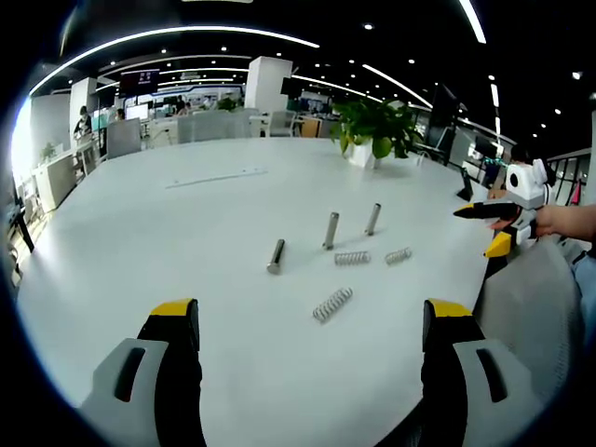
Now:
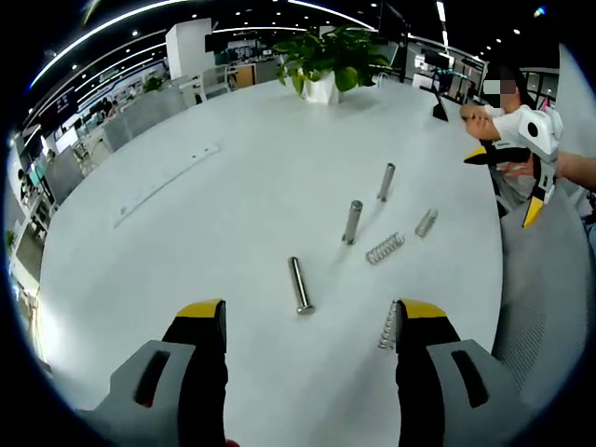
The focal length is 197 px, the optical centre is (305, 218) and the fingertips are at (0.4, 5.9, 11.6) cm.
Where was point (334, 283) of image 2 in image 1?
[304, 266]
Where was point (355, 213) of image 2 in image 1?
[333, 221]
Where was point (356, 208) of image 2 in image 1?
[334, 216]
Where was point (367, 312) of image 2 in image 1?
[317, 290]
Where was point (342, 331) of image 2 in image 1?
[292, 293]
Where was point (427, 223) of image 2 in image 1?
[398, 256]
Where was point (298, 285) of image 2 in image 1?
[277, 254]
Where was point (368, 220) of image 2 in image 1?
[349, 241]
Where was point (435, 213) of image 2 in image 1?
[409, 253]
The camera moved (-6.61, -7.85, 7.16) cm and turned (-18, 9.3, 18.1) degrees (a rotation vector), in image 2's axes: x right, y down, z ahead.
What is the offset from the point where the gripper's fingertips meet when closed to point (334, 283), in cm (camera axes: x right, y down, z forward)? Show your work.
Match in image 1: (304, 266)
Lens distortion: small
Without the rotation = (304, 266) rotated by (18, -9.3, -18.1) degrees = (278, 207)
Shift in y = 207 - 283 = -76 px
Pixels from centre = 207 - 218 = -11 px
Depth = (focal length * move down - pixels from centre * move ahead) / shift = (197 * (-7.85) - (-11) * 7.16) / (-76) = (-1546.45 - (-78.76)) / (-76) = -1467.69 / (-76) = 19.3 cm
Right of the camera ≈ 3.0 cm
Down from the camera ≈ 6.7 cm
Offset = (right, down, depth) - fingertips = (3.0, 6.7, 19.3) - (0.4, 5.9, 11.6) = (2.6, 0.8, 7.7) cm
Would the fingertips close on that exact spot? no
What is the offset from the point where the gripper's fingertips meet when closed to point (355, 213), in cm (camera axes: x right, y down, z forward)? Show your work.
Match in image 1: (333, 221)
Lens distortion: small
Without the rotation = (333, 221) rotated by (18, -9.3, -18.1) degrees = (291, 154)
Shift in x = 291 - 355 = -64 px
Pixels from centre = 291 - 305 = -14 px
Depth = (focal length * move right - pixels from centre * move ahead) / shift = (197 * (-6.61) - (-14) * 7.16) / (-64) = (-1302.17 - (-100.24)) / (-64) = -1201.93 / (-64) = 18.8 cm
Right of the camera = (x - centre x) * depth / focal length = (355 - 305) * 18.8 / 197 = 4.8 cm
Down from the camera = (y - centre y) * depth / focal length = (213 - 218) * 18.8 / 197 = -0.5 cm
Offset = (right, down, depth) - fingertips = (4.8, -0.5, 18.8) - (0.4, 5.9, 11.6) = (4.4, -6.4, 7.2) cm
Would the fingertips close on that exact spot? no
